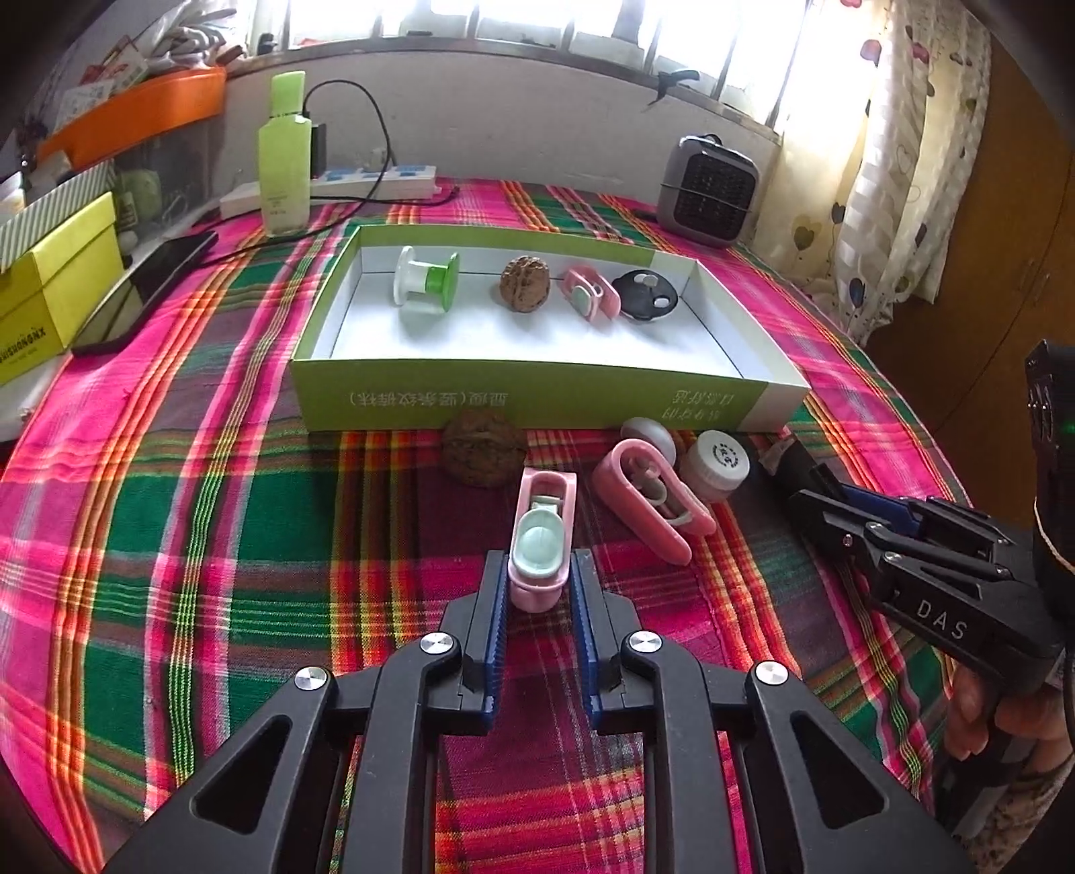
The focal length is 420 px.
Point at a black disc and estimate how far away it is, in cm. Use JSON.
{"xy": [646, 295], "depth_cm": 24.7}
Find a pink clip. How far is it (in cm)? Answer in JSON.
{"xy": [591, 292], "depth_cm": 23.4}
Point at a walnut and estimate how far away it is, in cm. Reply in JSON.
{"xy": [524, 282], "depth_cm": 21.6}
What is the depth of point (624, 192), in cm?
58.8
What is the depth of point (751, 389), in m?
0.175
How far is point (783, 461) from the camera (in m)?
0.172
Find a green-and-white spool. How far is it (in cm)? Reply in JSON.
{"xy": [426, 279], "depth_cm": 20.5}
